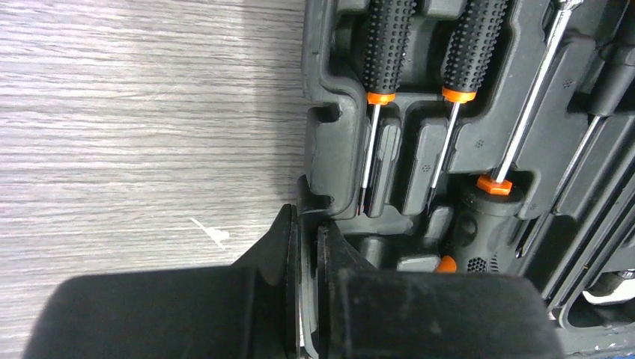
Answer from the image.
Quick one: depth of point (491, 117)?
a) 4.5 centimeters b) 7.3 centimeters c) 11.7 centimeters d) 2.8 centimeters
c)

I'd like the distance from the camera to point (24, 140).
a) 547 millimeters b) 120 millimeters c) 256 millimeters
b)

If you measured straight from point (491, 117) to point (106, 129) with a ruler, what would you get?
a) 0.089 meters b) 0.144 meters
b)

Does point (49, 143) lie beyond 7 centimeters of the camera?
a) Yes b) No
a)

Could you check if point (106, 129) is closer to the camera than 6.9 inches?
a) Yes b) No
a)

